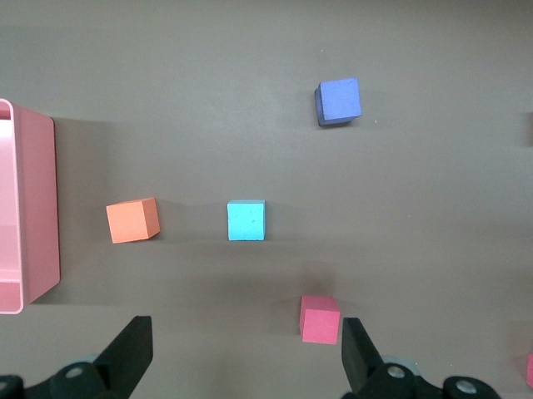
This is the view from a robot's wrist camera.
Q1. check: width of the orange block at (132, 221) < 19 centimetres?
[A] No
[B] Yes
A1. B

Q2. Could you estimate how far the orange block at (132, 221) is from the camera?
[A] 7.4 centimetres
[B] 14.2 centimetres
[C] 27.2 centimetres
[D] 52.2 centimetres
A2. D

